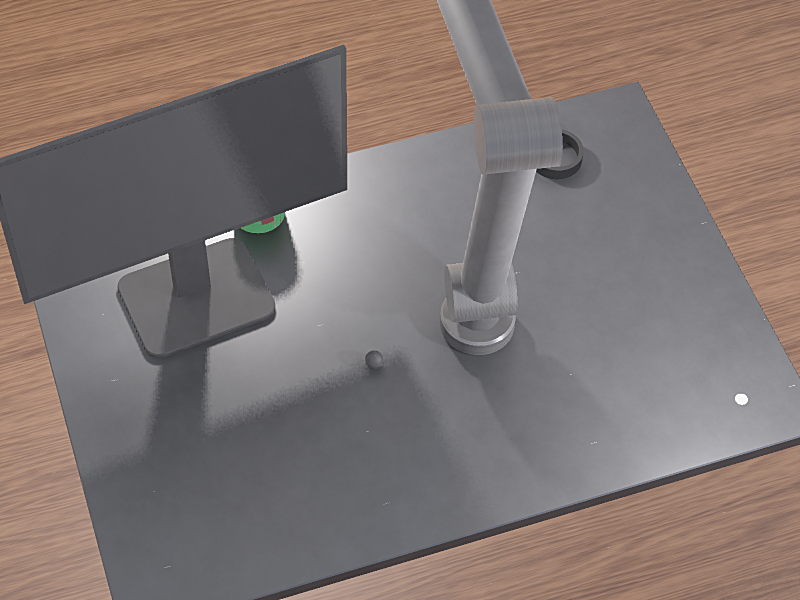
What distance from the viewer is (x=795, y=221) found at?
400.4cm

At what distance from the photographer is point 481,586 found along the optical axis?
3.47 m

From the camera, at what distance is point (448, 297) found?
2.70 metres

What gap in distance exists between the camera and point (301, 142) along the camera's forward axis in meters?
2.58

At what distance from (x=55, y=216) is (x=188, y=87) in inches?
69.90

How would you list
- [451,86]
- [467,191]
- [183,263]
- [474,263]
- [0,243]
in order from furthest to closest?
[451,86] → [0,243] → [467,191] → [183,263] → [474,263]

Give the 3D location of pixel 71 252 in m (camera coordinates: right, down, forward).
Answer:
(-0.481, -0.070, 2.547)

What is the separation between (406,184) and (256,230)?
0.27 metres

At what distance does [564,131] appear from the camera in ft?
9.73

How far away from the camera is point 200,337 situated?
2.73 m

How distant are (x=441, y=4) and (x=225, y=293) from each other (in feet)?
2.15

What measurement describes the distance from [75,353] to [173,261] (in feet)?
0.71

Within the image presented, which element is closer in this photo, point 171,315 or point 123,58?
point 171,315

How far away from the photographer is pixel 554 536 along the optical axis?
3.54m

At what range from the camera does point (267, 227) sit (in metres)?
2.85

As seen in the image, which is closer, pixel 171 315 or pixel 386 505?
pixel 386 505

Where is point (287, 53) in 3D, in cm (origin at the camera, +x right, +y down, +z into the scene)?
(-27.6, -60.5, 426.7)

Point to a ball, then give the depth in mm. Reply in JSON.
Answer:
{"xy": [374, 359], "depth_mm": 2694}
